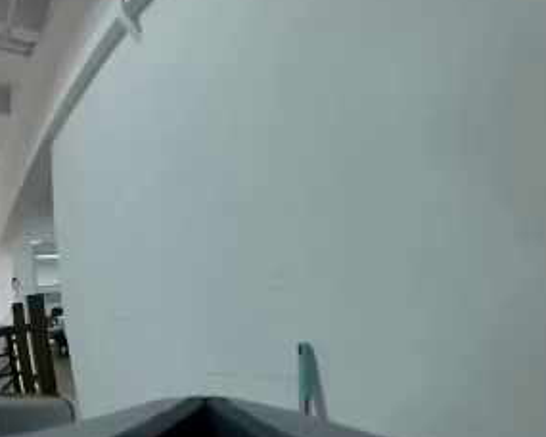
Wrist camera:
Prompt: Measure the spot at 395,273 to the spot at 112,261, straight line. I need it in cm. A rough figure will do.
Response: 89 centimetres.

Prompt: depth from camera for the spot at 460,401
I need it in cm. A rough figure will do.
Response: 34 centimetres.

Prompt: If you measured from the camera, would the spot at 20,115 or the spot at 119,192 be closer?
Response: The spot at 119,192.

